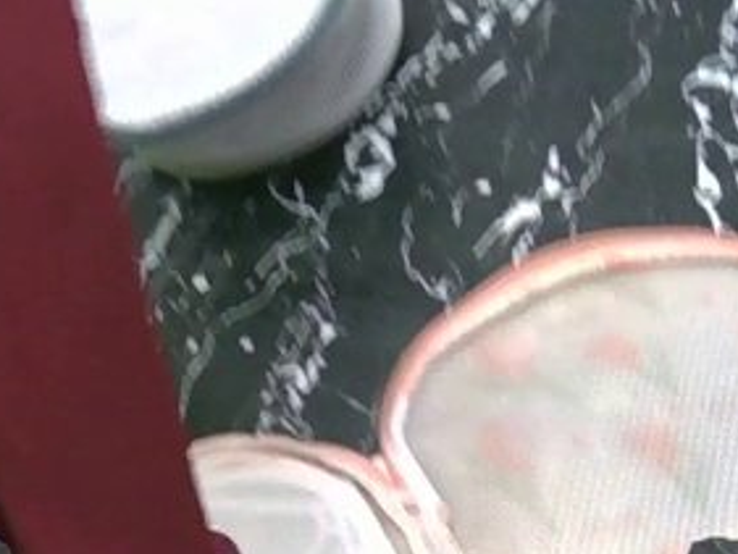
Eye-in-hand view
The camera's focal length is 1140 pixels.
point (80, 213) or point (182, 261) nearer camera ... Point (80, 213).
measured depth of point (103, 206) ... 9 inches.
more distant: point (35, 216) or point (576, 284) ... Point (576, 284).
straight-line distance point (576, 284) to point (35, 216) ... 11 inches.
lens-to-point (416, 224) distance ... 20 inches.
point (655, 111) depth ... 20 inches.
